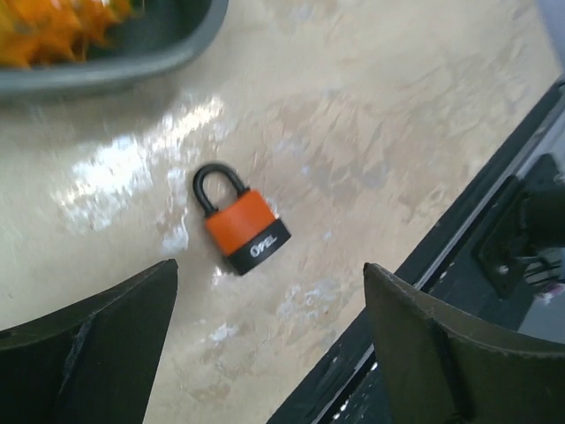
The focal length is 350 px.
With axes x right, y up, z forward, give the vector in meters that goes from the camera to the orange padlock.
(-0.027, -0.010, 0.220)
